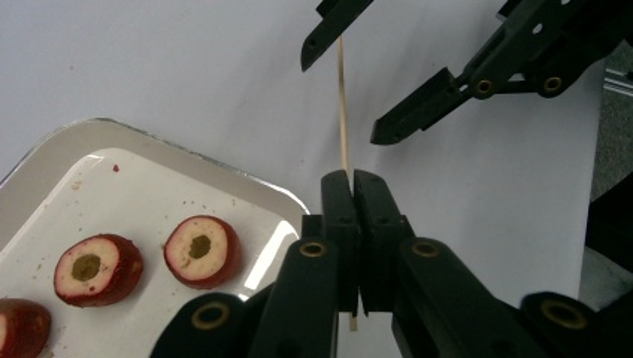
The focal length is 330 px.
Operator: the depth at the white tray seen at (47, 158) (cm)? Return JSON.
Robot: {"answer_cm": 16.1}
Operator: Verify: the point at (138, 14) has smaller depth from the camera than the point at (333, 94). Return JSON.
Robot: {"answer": false}
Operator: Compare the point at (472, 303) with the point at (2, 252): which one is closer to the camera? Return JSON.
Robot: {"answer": "point at (472, 303)"}
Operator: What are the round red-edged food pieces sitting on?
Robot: They're sitting on the white tray.
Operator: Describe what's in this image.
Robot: A black gripper holds a thin wooden stick over a white surface, with a second black gripper nearby and a tray of round red-edged food pieces with greenish centers on the left.
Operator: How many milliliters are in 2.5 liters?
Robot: 2.5 liters is 2500 milliliters.
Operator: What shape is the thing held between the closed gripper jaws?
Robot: It's a long, thin, straight stick.
